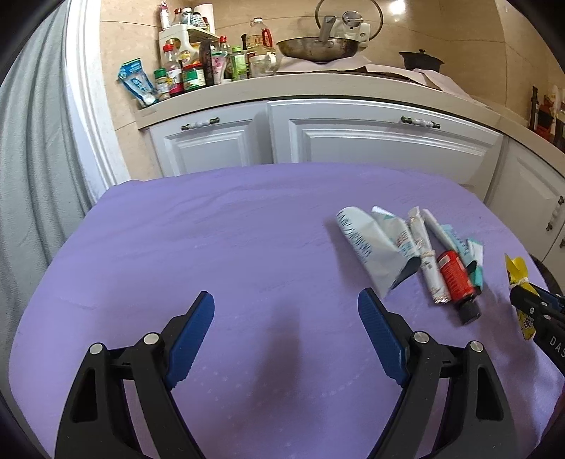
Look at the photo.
The spot at pixel (172, 291) vs the spot at pixel (352, 199), which is nearer the lens? spot at pixel (172, 291)
The spot at pixel (179, 79) vs the spot at pixel (332, 377), which is nearer the lens? spot at pixel (332, 377)
The spot at pixel (469, 202) vs the spot at pixel (315, 418), which is nearer the lens? spot at pixel (315, 418)
Taking depth into account, what's the distance between the spot at pixel (179, 79) and the spot at pixel (352, 199), in cm? 63.3
please estimate depth for the spot at pixel (196, 361)
(in cm) 13.3
